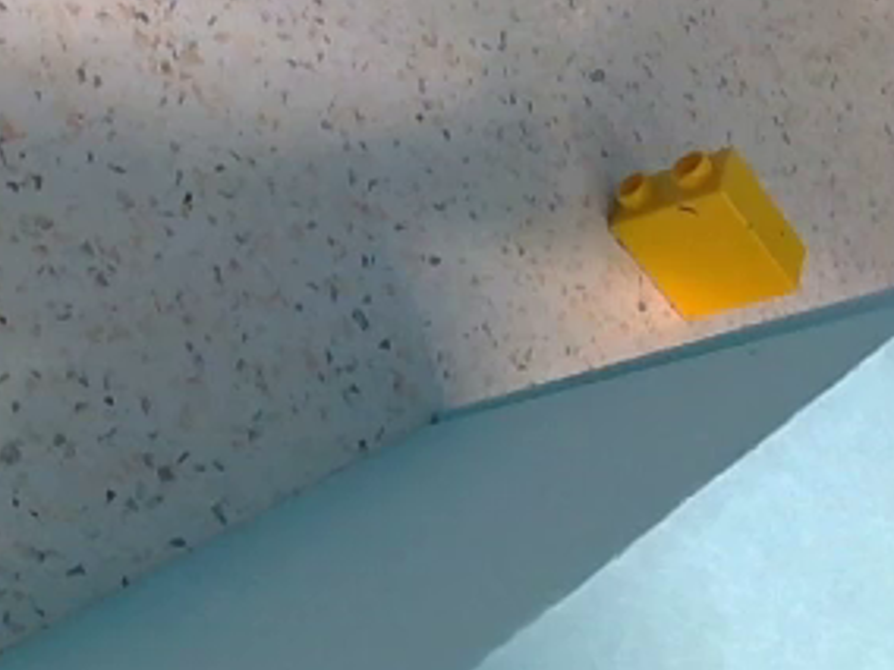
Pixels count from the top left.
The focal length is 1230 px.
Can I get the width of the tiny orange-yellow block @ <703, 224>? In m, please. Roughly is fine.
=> My estimate is 0.03 metres.
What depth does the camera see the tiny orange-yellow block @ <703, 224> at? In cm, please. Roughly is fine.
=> 30 centimetres or so.
